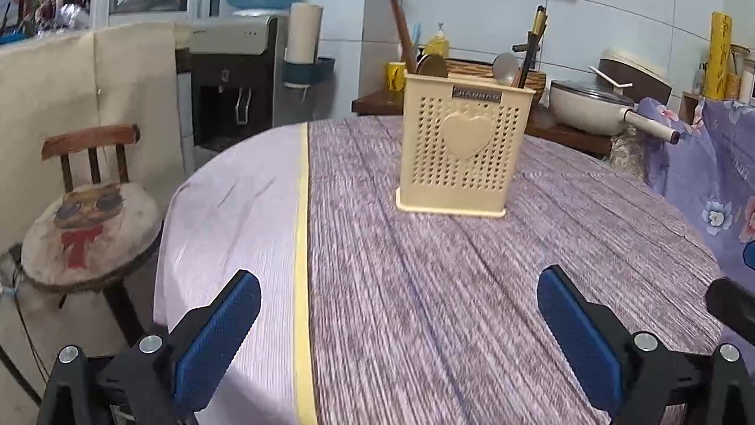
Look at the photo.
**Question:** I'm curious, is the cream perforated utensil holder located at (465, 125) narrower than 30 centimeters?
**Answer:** Yes

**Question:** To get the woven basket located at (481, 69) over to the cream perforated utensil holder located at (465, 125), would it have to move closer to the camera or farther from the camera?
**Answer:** Closer

